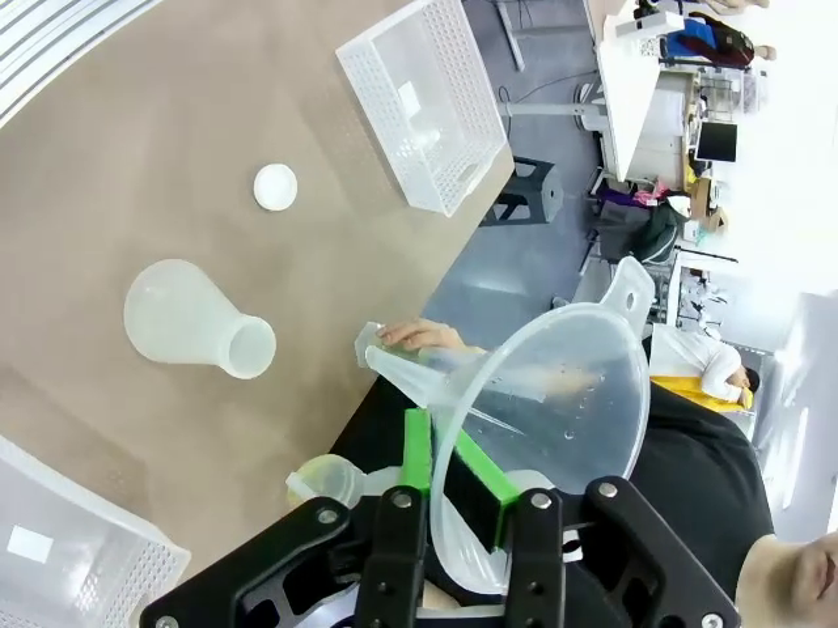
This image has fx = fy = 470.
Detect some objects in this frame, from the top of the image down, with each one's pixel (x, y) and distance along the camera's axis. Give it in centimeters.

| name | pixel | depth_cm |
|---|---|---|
| white plastic basket | [418, 76] | 66.3 |
| white desk | [616, 106] | 148.5 |
| black monitor | [718, 141] | 275.4 |
| white bottle cap | [275, 186] | 50.8 |
| gray step stool | [534, 194] | 219.9 |

